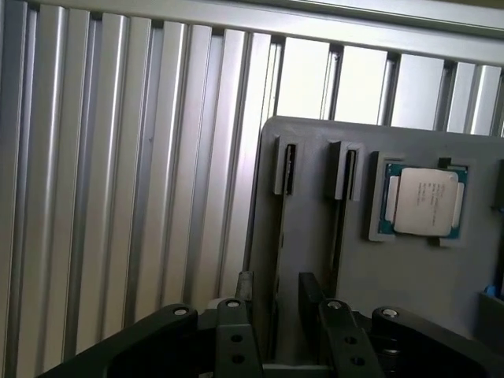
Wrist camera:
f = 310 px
Q1. gripper aperture needed for the processor chip @ x=423, y=201?
[A] 3.5 cm
[B] 5.3 cm
A1. B

Q2. How far is it from the processor chip @ x=423, y=201 over to the thin ram stick @ x=288, y=169?
[A] 4.7 cm
[B] 9.0 cm
A2. B

Q3. For my depth test, please say which of the grey holder @ x=378, y=276 and the thin ram stick @ x=288, y=169 is the farther object.
[A] the thin ram stick
[B] the grey holder
A3. B

